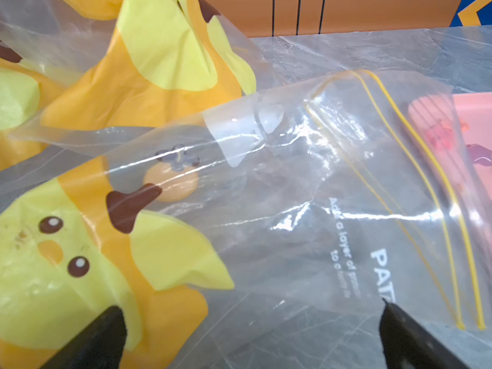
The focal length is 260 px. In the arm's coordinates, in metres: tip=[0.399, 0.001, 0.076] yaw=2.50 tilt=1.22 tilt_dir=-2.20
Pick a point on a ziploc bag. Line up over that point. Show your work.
Ziploc bag: pixel (100, 15)
Going straight down, the gripper lands at: (256, 355)
Offset right in the picture: about -0.068 m
Offset up in the picture: about 0.103 m
Picture right, in the arm's axes = (cos(yaw), sin(yaw)) = (cos(2.50), sin(2.50)) = (-0.801, 0.598)
Picture up, in the arm's axes = (-sin(yaw), cos(yaw)) = (-0.598, -0.801)
Move = offset right * picture right + offset up * picture up = -0.068 * (-0.801, 0.598) + 0.103 * (-0.598, -0.801) = (-0.007, -0.123) m
Target = tip + move = (0.399, 0.001) + (-0.007, -0.123) = (0.392, -0.122) m
Length of the move = sqrt((-0.007)^2 + (-0.123)^2) = 0.123 m
Lined up to begin with (within 0.02 m)? 0.123 >= 0.02, so no
